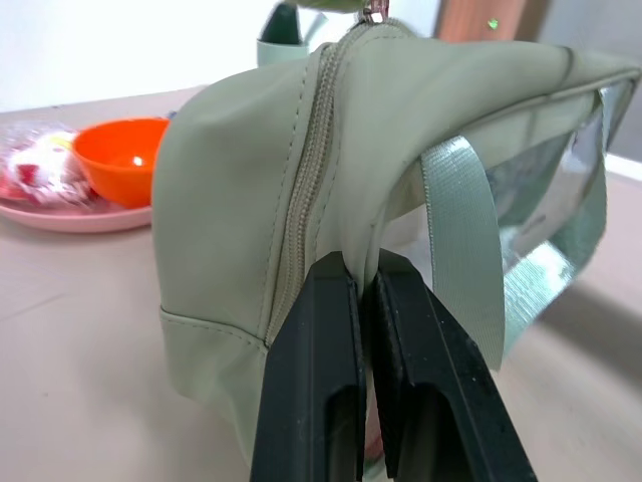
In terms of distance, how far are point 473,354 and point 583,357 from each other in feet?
0.78

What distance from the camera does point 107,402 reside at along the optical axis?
0.19 m

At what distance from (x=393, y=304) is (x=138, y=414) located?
0.17 meters

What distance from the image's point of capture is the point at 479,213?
0.301ft

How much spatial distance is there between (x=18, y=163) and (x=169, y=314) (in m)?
0.26

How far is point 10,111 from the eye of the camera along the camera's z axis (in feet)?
1.75

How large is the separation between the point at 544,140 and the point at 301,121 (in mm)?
84

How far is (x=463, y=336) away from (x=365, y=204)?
3.4 centimetres

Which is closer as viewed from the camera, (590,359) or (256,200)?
(256,200)

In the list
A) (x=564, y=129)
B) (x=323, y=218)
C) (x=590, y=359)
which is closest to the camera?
(x=323, y=218)

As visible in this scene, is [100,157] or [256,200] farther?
[100,157]

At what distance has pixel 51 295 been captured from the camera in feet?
0.81

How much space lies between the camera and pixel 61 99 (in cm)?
57.6

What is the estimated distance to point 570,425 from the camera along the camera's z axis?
0.674 ft

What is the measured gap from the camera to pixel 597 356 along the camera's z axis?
0.25 meters

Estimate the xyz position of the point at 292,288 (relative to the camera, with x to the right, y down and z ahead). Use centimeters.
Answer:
(-0.9, 1.3, 11.7)

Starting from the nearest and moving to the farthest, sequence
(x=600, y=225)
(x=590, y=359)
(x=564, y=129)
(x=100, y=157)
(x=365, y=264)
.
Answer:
(x=365, y=264), (x=564, y=129), (x=600, y=225), (x=590, y=359), (x=100, y=157)

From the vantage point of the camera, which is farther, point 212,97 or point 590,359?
point 590,359

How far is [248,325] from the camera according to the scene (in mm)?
133

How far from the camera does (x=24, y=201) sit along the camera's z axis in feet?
1.01

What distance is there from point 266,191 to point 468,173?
58 millimetres

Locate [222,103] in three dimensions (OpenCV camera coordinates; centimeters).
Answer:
(-3.1, -4.3, 12.2)

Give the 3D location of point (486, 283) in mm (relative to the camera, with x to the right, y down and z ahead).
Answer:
(41, 10, 97)
